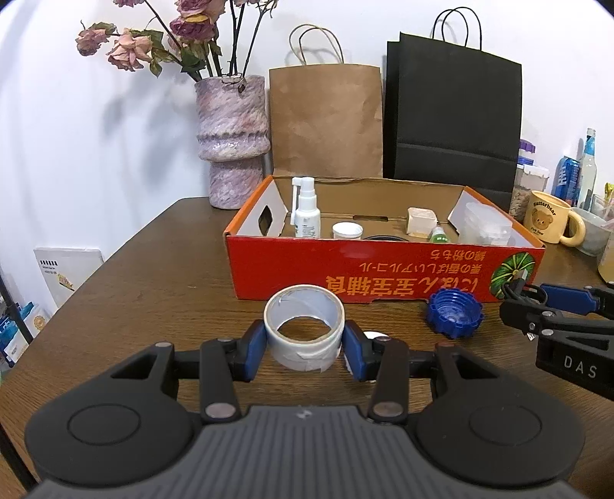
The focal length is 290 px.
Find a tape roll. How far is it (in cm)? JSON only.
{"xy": [303, 300], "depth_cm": 16.7}
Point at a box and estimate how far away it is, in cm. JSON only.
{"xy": [269, 260], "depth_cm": 25.2}
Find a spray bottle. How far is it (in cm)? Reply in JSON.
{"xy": [306, 215], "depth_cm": 31.5}
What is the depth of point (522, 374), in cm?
17.7
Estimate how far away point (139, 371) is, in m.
0.077
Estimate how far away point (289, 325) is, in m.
0.249
